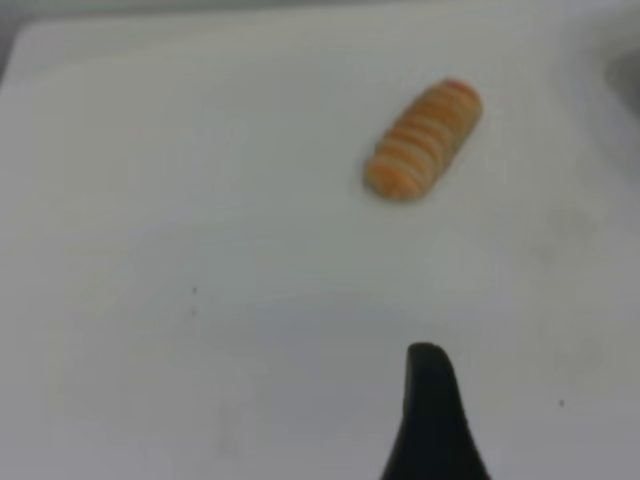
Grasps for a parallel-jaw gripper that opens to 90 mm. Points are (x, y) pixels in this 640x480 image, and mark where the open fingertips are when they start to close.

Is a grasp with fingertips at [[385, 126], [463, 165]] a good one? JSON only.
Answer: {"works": true}

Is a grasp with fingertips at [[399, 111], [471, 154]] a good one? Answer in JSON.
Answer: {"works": true}

